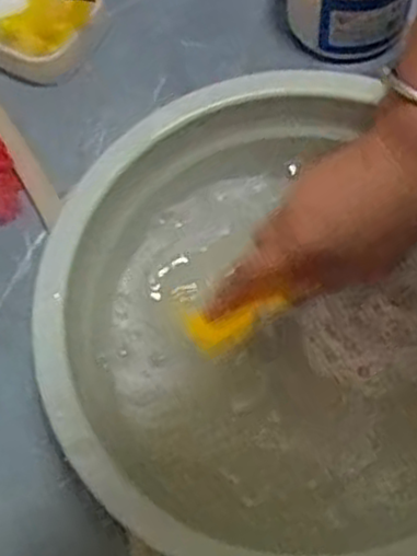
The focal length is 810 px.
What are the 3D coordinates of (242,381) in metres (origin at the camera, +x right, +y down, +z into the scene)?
(0.020, 0.060, 0.475)

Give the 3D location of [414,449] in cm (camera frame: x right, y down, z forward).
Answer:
(11.0, 9.2, 43.5)

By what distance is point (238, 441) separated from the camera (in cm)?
46.2

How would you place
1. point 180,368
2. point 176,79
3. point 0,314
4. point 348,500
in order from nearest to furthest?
point 348,500 < point 180,368 < point 0,314 < point 176,79

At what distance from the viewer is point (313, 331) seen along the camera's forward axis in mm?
479

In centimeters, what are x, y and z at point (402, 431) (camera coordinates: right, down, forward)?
(10.6, 8.4, 44.2)

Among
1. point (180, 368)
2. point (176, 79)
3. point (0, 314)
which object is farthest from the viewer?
point (176, 79)

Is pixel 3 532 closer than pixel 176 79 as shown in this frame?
Yes

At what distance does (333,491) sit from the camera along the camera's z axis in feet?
1.433

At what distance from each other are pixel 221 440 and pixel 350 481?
7.6 centimetres

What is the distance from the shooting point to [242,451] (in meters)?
0.459

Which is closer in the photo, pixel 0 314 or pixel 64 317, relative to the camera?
pixel 64 317

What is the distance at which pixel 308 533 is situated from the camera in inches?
16.80

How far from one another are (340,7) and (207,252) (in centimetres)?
19.1

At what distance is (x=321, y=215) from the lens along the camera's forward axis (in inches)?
17.15

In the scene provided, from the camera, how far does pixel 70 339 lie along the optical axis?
0.437m

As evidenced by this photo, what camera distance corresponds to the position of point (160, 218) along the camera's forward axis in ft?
1.663

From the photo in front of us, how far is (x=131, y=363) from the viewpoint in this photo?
482 millimetres

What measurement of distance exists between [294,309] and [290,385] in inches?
1.81

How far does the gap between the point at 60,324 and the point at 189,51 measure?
279 mm

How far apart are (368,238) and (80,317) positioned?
0.534 ft

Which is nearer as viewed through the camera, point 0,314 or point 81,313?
point 81,313

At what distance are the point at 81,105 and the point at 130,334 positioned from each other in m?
0.200
